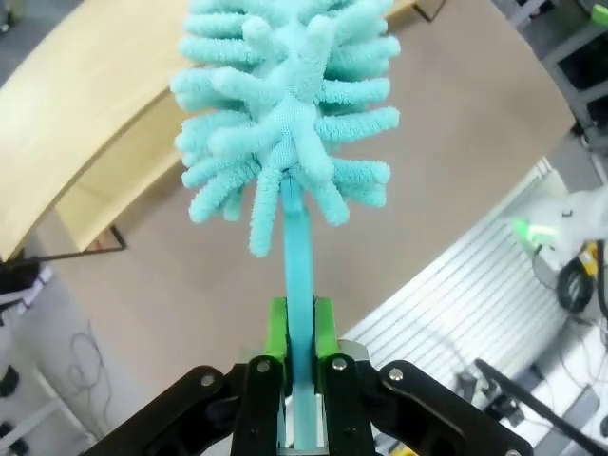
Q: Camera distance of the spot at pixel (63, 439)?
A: 1.548 meters or so.
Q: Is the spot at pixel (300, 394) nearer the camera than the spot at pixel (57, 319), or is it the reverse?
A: Looks like the spot at pixel (300, 394).
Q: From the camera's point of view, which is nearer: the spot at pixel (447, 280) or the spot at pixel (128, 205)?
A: The spot at pixel (128, 205) sits closer.
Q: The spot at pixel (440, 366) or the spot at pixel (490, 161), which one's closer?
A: Should be the spot at pixel (490, 161).
